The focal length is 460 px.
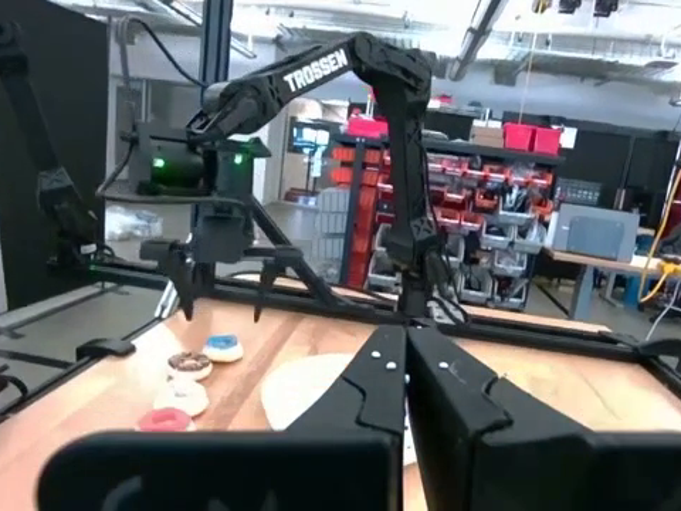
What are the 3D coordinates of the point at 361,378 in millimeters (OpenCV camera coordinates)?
(3, 20, 74)

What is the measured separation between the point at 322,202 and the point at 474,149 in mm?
996

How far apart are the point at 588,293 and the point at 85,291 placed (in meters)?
3.173

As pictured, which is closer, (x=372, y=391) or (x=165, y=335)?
(x=372, y=391)

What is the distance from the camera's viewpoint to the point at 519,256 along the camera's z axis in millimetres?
2240

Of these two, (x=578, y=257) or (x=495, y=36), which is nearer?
(x=578, y=257)

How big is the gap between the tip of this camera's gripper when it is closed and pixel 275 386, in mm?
415

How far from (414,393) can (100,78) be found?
10.373 feet

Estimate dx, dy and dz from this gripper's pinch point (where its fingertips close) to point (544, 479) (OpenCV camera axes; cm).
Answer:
(0.4, 0.2, -6.7)

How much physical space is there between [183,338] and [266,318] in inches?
5.47

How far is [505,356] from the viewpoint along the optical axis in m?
0.673

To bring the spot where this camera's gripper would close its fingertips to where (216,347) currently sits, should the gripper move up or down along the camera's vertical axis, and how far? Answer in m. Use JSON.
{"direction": "down", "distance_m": 0.093}

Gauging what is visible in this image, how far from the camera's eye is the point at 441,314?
75.9 cm

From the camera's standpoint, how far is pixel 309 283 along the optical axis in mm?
759

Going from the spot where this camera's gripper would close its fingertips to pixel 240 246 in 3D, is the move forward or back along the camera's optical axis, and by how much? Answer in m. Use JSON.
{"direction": "forward", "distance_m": 0.392}

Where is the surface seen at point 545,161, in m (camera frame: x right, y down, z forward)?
(1.010, -0.464, 2.217)

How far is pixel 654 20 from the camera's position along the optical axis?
12.841 ft

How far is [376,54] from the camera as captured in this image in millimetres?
590

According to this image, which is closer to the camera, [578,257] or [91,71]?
[578,257]

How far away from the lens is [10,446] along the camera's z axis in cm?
38.2

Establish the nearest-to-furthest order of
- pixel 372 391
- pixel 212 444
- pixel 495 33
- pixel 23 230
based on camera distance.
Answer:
pixel 212 444 → pixel 372 391 → pixel 23 230 → pixel 495 33

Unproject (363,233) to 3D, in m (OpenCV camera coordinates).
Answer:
(0.142, -0.131, 2.741)

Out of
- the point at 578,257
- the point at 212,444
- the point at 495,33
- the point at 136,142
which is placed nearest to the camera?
the point at 212,444

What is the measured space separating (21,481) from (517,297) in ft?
7.546

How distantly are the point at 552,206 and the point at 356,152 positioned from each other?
112.3 centimetres

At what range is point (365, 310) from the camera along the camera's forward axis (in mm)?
751

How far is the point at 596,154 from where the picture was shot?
158.39 inches
